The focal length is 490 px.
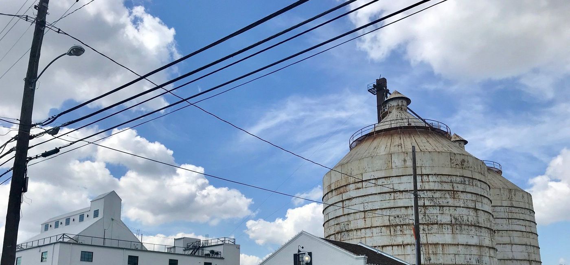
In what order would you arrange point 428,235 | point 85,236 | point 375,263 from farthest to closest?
point 85,236, point 428,235, point 375,263

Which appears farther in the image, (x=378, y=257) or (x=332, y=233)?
(x=332, y=233)

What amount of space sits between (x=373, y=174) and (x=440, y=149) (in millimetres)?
6447

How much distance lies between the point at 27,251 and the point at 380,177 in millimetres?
31978

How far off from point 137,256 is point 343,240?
65.9 ft

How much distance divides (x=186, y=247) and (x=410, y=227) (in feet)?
90.9

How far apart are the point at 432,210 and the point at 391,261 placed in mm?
6526

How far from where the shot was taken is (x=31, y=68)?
16.5 meters

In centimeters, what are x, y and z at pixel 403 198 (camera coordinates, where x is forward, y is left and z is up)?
(3872, -942, -524)

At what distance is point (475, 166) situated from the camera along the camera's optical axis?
41625mm

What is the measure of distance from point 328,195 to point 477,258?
13528 millimetres

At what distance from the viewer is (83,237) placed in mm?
48688

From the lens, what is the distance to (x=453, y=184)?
129 feet

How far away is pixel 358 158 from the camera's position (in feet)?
140

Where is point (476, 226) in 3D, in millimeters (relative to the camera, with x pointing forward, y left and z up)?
(38812, -15323, -7523)

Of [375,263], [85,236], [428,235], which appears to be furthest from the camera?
[85,236]

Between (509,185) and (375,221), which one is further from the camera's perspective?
(509,185)

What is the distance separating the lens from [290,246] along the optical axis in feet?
110

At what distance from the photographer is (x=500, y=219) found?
2066 inches

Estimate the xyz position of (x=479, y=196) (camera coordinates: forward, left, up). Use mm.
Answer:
(40469, -16180, -5337)

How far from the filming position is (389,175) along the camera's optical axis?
39.8 metres

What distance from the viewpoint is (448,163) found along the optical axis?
132 ft

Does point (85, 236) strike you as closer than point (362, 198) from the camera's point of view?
No
